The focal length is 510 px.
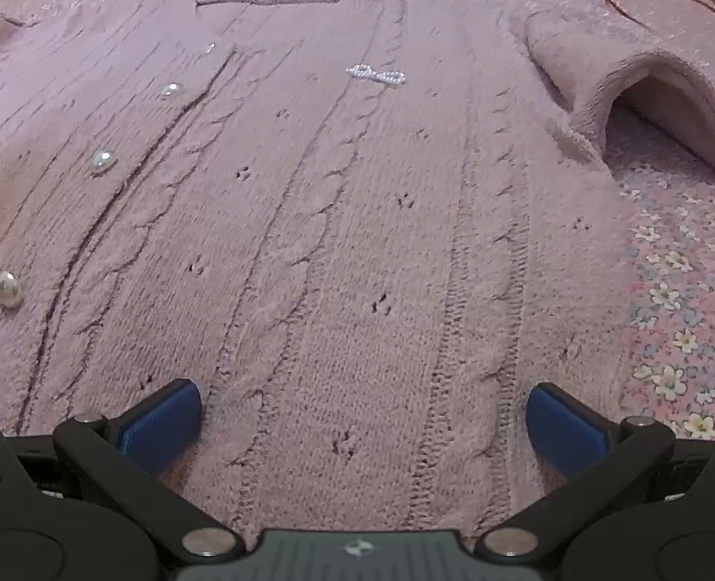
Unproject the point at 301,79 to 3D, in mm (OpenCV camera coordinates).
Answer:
(-32, -120, 272)

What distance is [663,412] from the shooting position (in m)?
0.135

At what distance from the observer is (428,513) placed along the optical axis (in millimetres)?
122

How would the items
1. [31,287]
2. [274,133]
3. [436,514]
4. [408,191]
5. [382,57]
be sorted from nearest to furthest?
[436,514], [31,287], [408,191], [274,133], [382,57]

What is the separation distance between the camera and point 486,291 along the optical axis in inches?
6.53

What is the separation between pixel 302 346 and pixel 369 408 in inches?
1.13

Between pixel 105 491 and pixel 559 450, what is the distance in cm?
9.3

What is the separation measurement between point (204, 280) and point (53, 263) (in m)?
0.065

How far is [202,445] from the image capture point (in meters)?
0.134

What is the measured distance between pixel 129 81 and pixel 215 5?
6.57 inches

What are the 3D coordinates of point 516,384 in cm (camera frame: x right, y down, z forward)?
(4.7, 2.8, 14.4)

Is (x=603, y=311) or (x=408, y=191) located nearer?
(x=603, y=311)

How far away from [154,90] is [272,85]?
0.070 metres

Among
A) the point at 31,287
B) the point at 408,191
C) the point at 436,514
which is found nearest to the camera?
the point at 436,514

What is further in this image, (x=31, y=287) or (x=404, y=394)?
(x=31, y=287)

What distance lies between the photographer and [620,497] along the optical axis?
0.211 ft

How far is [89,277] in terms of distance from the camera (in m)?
0.168

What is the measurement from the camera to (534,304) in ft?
0.531

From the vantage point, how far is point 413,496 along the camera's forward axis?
0.125 metres

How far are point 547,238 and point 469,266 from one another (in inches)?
1.37

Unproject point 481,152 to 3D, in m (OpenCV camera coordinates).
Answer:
(0.055, -0.061, 0.218)

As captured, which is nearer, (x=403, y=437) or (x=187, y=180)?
(x=403, y=437)

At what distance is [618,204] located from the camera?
0.191m
